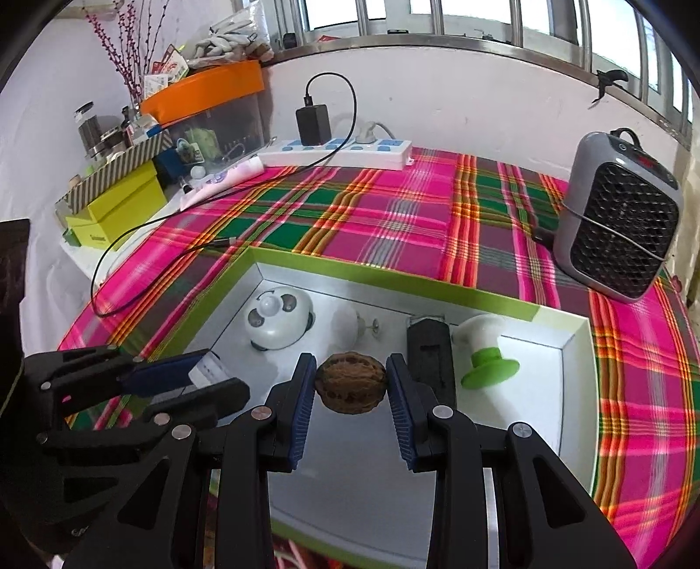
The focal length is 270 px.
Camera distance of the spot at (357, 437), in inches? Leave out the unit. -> 5.0
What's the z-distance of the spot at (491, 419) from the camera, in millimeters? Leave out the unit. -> 122
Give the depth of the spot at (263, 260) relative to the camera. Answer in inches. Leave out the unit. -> 7.8
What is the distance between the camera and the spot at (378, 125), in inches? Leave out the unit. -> 15.4
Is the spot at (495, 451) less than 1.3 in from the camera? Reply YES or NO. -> NO
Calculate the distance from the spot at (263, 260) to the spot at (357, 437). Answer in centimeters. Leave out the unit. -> 14.1
